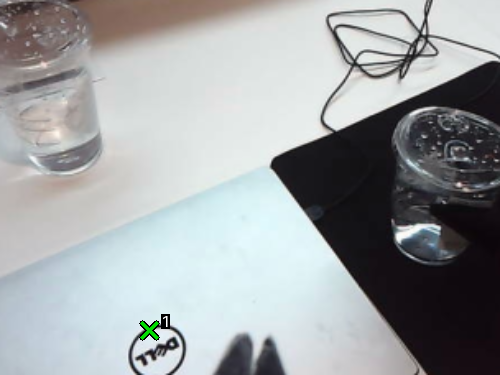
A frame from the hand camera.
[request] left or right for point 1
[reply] left
